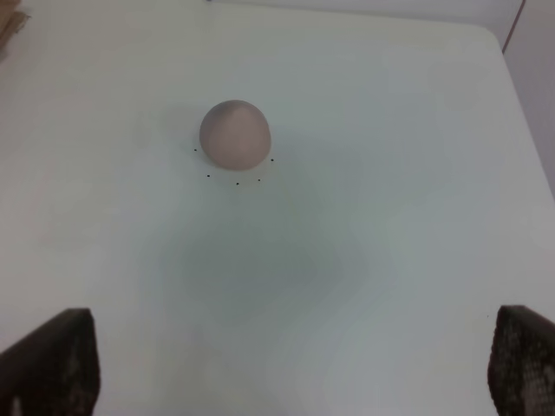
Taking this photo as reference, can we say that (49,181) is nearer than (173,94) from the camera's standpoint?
Yes

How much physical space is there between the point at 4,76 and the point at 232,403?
17.34 inches

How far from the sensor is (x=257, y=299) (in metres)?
0.42

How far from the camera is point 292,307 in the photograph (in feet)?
1.37

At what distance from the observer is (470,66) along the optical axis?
64.2 cm

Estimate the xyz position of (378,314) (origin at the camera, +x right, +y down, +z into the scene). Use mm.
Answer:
(78, 83, 417)

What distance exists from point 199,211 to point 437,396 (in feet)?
0.80

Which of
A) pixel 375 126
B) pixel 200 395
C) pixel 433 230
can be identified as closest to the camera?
pixel 200 395

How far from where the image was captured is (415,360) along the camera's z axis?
15.52 inches

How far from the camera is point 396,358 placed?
0.39 metres

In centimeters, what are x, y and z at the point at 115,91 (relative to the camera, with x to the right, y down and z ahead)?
(-17.7, -12.7, 57.6)

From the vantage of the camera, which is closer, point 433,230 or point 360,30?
point 433,230

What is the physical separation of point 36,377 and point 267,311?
32.7cm

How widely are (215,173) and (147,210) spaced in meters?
0.07

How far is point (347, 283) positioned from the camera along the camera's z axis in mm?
433

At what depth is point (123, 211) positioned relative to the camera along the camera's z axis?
469 mm

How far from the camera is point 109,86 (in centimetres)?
58.0

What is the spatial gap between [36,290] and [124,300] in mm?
68

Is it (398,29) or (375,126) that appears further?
(398,29)

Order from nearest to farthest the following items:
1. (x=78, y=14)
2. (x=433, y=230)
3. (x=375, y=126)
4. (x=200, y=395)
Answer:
(x=200, y=395), (x=433, y=230), (x=375, y=126), (x=78, y=14)

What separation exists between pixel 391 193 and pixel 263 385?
22.1cm

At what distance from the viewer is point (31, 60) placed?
60.2 cm

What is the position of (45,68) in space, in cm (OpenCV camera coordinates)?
(-26.0, -15.7, 59.4)
